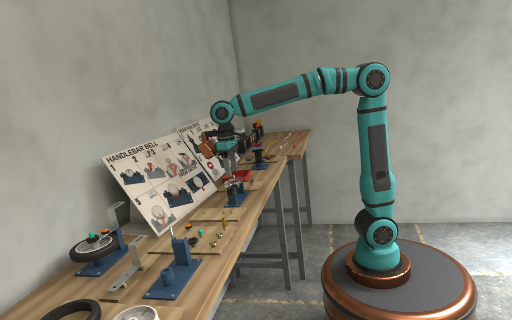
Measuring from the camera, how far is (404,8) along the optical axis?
2.207 metres

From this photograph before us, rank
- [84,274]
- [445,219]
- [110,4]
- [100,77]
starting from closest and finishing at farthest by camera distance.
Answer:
[84,274], [100,77], [110,4], [445,219]

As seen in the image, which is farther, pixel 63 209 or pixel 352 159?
pixel 352 159

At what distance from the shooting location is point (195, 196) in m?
1.225

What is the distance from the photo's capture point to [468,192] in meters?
2.429

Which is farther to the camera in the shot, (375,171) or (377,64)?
(375,171)

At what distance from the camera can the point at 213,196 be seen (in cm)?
129.3

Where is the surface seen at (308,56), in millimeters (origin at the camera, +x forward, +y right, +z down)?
(2436, 404, -797)

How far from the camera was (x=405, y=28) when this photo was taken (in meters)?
2.237

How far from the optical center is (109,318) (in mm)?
639

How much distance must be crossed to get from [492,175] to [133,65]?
255.4 cm

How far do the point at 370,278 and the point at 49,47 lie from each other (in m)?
1.333

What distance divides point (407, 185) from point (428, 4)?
4.324ft

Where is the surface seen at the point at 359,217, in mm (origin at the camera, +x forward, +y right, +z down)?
(1313, 430, 239)

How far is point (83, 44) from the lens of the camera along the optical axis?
3.309ft

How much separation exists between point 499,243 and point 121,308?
97.44 inches

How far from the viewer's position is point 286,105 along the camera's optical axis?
2.574 meters

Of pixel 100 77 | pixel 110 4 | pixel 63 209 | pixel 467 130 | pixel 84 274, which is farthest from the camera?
pixel 467 130

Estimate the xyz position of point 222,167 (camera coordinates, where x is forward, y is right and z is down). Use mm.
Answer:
(1621, -172, 38)

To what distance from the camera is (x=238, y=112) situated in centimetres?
112.2

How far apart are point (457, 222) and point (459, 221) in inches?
0.64

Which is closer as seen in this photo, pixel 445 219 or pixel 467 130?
pixel 467 130

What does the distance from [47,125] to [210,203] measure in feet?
1.943
